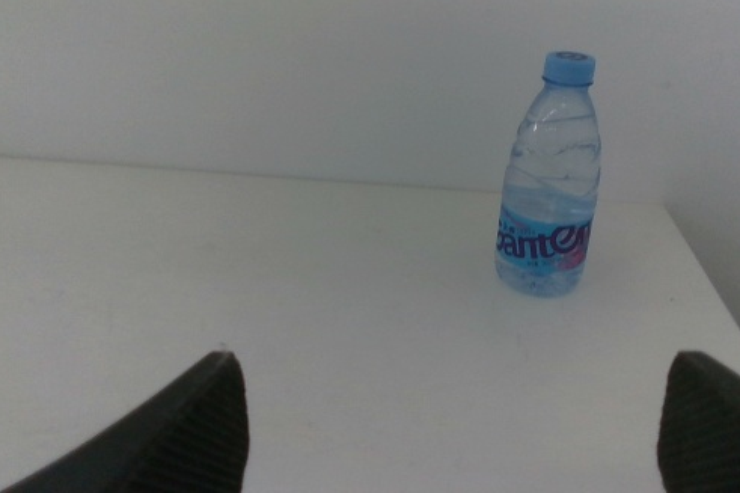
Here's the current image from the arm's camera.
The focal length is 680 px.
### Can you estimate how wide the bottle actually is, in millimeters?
A grasp on the bottle requires a jaw opening of about 61 millimetres.

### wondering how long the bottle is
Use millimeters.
The physical length of the bottle comes to roughly 167 millimetres.

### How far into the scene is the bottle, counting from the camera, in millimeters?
From the lens, the bottle is about 447 millimetres away.

